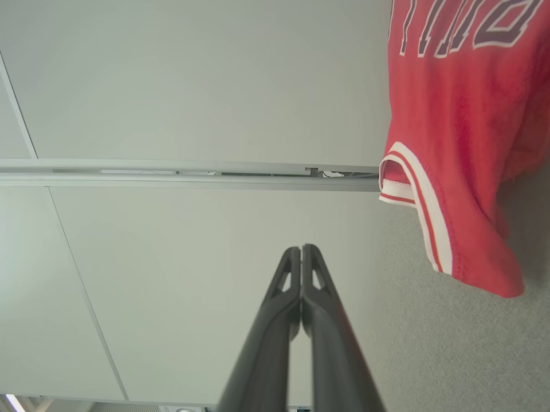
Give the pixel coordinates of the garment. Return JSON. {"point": [466, 132]}
